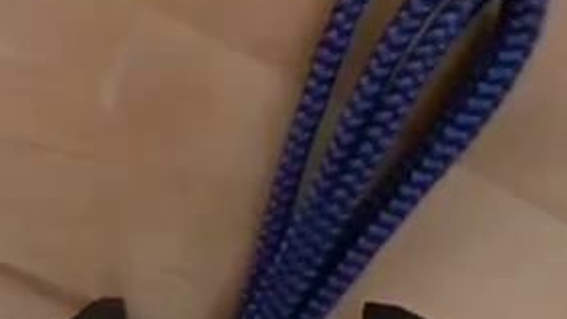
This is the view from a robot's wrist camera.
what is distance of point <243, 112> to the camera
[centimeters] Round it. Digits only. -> 11
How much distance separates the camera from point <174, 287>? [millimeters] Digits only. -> 118
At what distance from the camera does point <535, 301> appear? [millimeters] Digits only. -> 134
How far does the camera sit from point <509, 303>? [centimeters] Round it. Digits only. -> 13
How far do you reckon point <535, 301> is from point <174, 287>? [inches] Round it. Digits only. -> 3
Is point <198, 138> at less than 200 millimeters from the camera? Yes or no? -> yes
